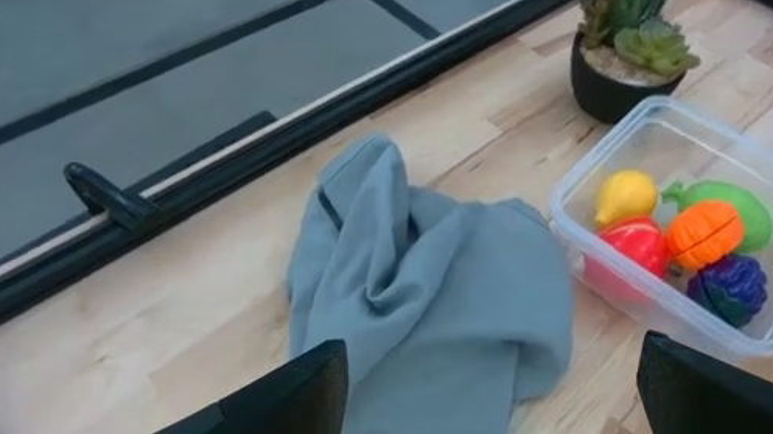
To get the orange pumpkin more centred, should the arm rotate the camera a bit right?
yes
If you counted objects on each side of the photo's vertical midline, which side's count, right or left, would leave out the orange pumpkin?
left
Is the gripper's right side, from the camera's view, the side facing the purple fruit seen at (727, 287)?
yes
